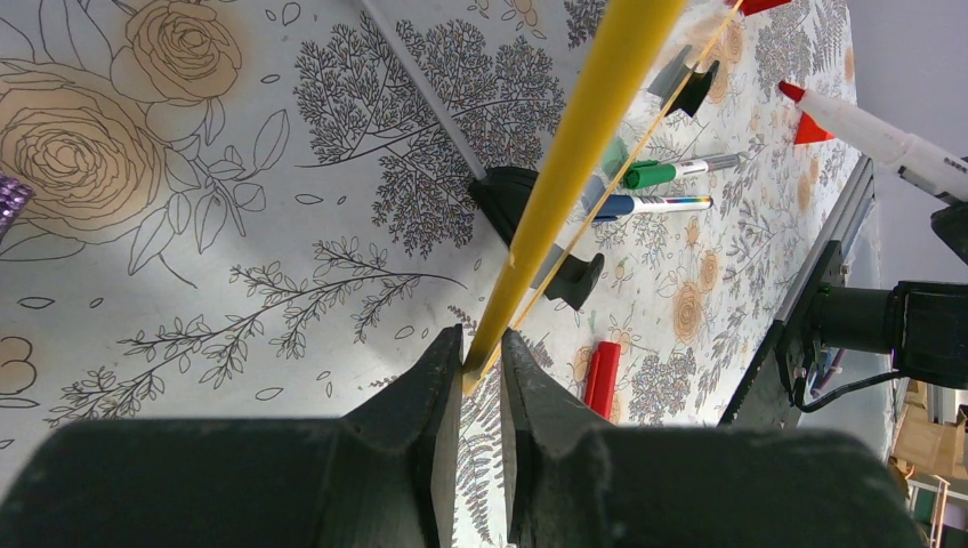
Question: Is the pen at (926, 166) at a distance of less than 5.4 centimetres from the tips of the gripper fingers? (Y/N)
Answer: N

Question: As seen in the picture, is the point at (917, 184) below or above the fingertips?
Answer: above

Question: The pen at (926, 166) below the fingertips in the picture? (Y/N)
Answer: N

